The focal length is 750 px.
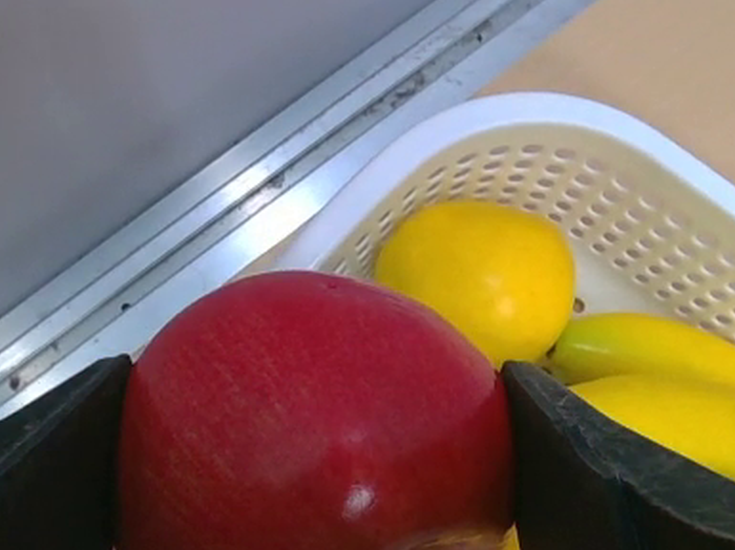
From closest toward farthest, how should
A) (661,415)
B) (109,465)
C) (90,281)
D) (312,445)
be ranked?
(312,445)
(109,465)
(661,415)
(90,281)

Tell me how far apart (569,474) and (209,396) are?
0.053 m

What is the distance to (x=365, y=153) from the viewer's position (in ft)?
1.121

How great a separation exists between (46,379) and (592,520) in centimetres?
28.8

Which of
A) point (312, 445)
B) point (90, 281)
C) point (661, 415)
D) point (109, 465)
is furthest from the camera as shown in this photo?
point (90, 281)

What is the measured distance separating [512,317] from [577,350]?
0.124ft

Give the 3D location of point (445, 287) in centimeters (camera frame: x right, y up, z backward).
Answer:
(2.6, -0.4, -24.9)

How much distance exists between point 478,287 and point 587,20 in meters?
0.163

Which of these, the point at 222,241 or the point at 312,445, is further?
the point at 222,241

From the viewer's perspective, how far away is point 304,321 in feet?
0.391

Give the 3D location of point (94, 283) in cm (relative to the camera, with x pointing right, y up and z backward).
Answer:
(-12.4, -0.4, -33.6)

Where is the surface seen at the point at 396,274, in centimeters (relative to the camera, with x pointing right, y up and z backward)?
(1.0, 0.0, -26.0)

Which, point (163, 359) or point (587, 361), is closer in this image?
point (163, 359)

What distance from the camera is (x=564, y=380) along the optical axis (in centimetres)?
27.1

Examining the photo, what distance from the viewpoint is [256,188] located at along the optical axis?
0.343 m

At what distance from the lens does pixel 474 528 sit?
0.381 ft

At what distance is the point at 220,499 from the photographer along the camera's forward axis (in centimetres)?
10.3

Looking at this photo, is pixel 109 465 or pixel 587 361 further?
pixel 587 361

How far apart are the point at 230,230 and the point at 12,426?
24.0cm

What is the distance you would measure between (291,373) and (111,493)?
1.65 inches

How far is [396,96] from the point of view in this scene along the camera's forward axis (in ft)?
1.147

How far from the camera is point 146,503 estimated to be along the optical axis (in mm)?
110

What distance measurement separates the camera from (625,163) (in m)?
0.253
